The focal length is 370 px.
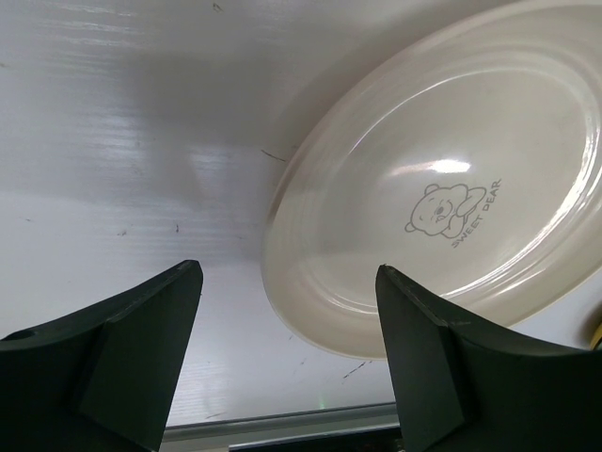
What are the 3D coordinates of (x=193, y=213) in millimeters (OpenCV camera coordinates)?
(-48, -7, 165)

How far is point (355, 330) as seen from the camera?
24.7 cm

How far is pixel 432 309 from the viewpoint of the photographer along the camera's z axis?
0.311ft

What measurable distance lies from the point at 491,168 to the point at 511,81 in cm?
4.3

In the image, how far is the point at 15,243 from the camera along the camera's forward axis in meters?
0.158

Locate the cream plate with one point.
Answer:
[451, 188]

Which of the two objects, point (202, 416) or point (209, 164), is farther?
point (202, 416)

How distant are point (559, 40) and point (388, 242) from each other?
113mm

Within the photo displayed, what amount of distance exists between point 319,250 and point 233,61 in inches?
4.00

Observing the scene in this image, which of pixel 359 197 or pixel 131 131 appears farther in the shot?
pixel 359 197

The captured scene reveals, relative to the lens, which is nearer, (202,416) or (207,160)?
(207,160)

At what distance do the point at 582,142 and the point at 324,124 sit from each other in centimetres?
13.4

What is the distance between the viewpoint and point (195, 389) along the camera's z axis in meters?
0.262

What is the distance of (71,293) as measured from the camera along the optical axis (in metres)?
0.182

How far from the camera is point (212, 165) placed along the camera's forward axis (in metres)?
0.152

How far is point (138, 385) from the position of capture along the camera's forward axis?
97 mm

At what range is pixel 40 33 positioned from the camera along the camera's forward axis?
112 millimetres

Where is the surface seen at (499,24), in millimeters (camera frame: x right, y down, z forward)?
(74, -76, 137)
